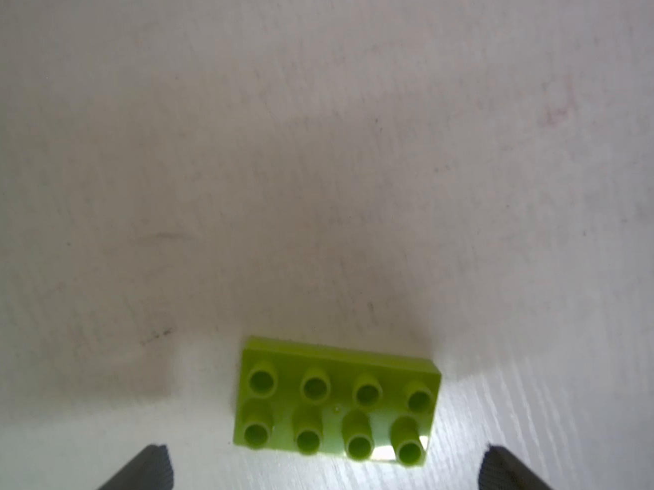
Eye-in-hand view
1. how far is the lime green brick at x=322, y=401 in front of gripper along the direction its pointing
0.5 inches.
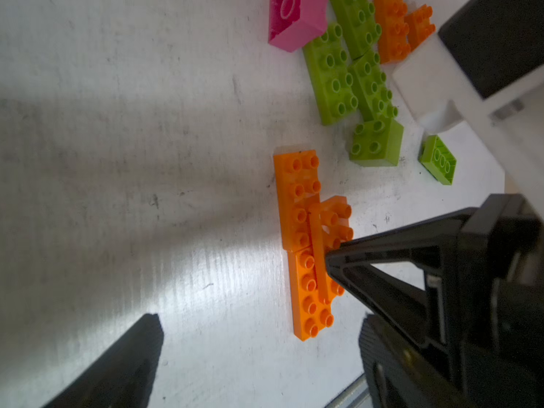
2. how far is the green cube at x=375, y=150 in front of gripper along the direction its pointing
4.5 inches.
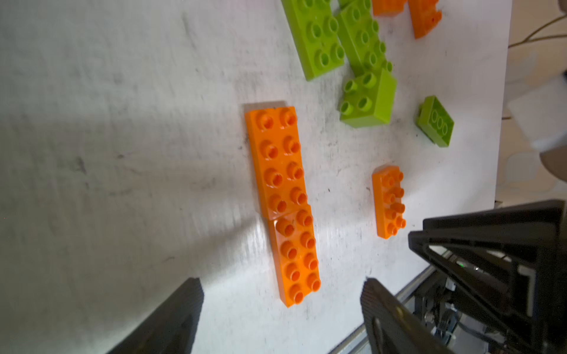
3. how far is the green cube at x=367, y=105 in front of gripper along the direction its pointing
3.1 inches.
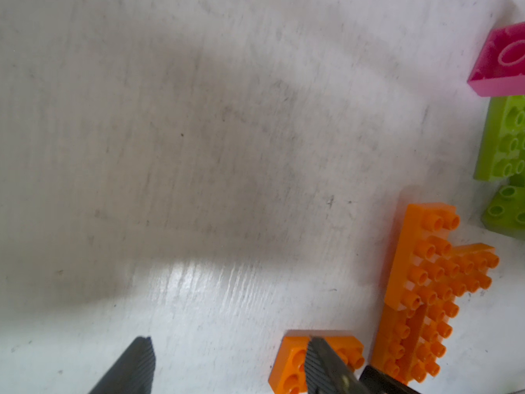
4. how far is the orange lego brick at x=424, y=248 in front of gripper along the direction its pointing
2.5 inches.
